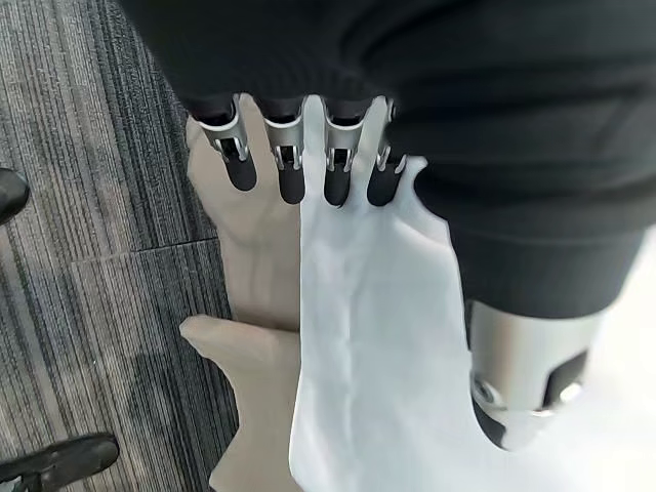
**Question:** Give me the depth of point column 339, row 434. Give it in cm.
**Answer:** Around 17.1 cm.

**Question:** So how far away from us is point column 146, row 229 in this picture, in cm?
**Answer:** Approximately 47.8 cm.

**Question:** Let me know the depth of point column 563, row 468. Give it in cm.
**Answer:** I'd estimate 14.8 cm.

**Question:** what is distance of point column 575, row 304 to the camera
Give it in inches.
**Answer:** The camera is 2.4 in from point column 575, row 304.

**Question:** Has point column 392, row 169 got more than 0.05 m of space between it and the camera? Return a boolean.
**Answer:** True

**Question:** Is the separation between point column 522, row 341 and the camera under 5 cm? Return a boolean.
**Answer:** False

